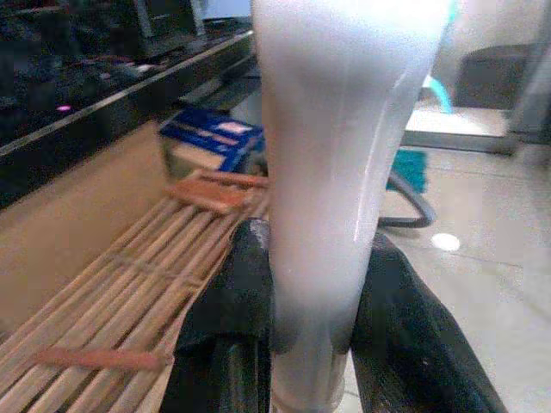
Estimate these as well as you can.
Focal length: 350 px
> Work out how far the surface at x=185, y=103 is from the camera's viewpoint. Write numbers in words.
one hundred centimetres
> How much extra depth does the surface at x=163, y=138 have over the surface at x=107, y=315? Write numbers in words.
thirty-eight centimetres
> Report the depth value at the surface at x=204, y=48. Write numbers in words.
eighty-two centimetres
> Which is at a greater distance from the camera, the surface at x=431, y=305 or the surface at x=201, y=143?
the surface at x=201, y=143
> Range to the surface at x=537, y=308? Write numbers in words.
ninety-one centimetres
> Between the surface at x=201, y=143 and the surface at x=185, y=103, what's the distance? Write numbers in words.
eighteen centimetres
